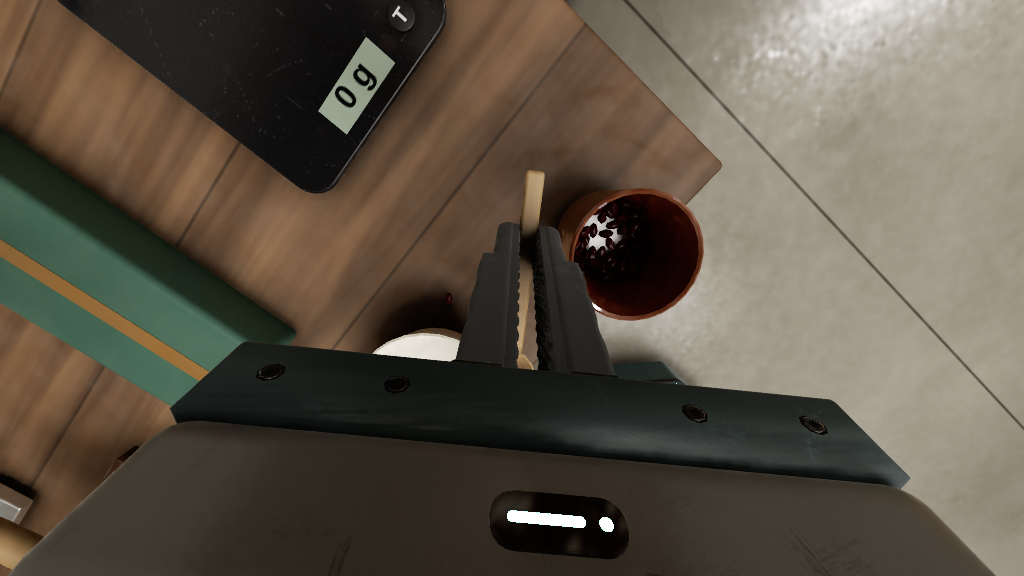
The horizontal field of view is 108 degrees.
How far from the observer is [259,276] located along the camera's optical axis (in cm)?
31.6

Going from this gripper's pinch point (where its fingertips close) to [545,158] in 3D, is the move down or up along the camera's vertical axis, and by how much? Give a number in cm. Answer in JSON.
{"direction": "up", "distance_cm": 7.7}

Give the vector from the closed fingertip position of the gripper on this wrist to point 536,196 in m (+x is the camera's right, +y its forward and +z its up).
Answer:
(0.005, -0.012, 0.024)

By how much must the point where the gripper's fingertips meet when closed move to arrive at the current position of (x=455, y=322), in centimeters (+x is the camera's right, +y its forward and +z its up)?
(-5.8, 12.2, -5.4)

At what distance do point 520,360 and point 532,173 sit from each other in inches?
4.20

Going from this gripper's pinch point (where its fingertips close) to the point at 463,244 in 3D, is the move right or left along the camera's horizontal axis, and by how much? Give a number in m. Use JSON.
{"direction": "left", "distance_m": 0.048}

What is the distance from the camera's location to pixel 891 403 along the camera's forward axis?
4.365 feet

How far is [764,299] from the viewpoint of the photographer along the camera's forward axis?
1.220 m

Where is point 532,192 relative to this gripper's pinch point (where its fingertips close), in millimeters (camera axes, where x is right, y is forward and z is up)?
(3, -12, 26)

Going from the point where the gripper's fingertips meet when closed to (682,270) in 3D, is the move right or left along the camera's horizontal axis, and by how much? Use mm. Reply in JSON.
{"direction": "right", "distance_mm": 100}

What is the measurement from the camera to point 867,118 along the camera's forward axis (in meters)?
1.069

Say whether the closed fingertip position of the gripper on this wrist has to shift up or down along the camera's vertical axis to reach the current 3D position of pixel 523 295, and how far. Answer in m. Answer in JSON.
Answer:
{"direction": "down", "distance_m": 0.028}

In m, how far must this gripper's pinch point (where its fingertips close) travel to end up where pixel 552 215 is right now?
0.106

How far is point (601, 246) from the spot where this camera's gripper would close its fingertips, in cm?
11.5

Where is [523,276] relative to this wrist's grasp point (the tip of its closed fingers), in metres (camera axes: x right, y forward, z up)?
(-0.002, 0.001, -0.017)

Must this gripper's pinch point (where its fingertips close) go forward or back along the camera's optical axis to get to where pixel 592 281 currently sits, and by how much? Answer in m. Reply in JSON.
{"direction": "forward", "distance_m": 0.086}

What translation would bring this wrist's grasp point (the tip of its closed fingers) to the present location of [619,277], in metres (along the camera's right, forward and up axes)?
(0.078, 0.093, -0.015)

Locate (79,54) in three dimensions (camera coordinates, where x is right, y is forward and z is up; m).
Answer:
(-0.312, 0.270, 0.169)
